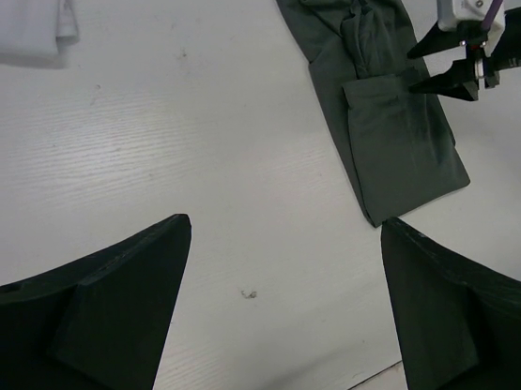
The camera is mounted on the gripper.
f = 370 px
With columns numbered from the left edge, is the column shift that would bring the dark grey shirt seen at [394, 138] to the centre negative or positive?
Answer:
negative
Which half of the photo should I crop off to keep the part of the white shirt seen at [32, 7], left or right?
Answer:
right
